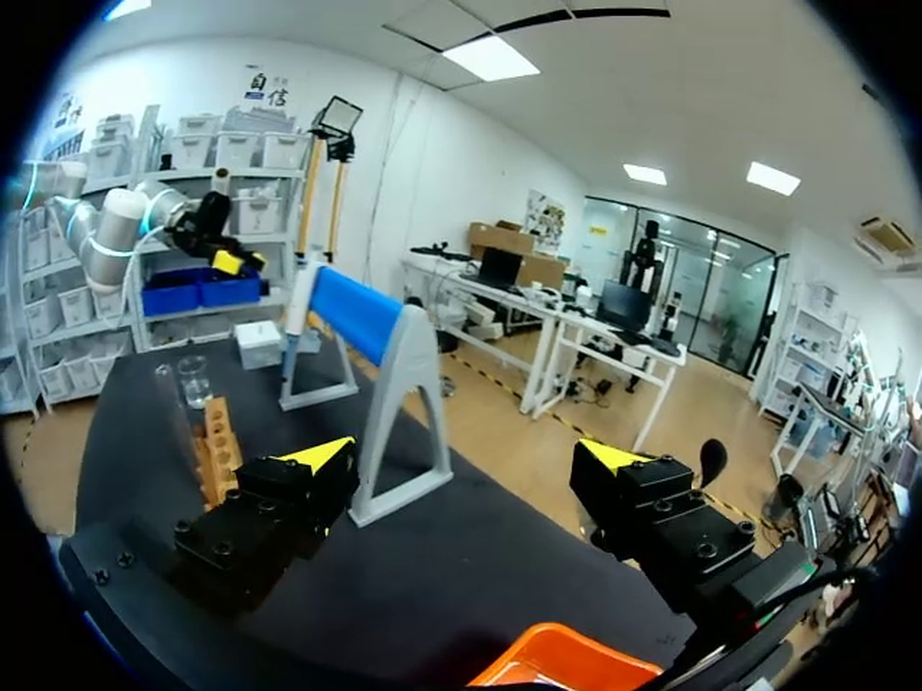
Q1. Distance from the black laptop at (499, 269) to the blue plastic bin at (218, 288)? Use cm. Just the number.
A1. 194.1

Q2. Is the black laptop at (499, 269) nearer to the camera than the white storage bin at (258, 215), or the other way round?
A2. white storage bin

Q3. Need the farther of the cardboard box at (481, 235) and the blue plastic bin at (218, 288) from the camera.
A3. cardboard box

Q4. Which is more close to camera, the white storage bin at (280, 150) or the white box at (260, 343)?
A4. white box

